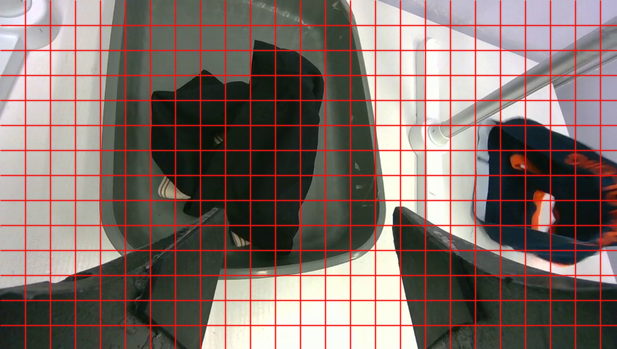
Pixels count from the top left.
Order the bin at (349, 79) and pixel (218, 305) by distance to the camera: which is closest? pixel (218, 305)
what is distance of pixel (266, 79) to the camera 25.4 centimeters
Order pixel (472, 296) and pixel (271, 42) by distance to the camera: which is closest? pixel (472, 296)
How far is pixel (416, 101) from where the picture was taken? 49.2 centimeters
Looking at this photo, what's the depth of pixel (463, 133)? 52.0 centimeters
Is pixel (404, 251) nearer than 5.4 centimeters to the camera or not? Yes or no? no
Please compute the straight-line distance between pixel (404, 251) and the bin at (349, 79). 30.1 centimeters
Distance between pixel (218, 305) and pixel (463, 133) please 45.1 centimeters
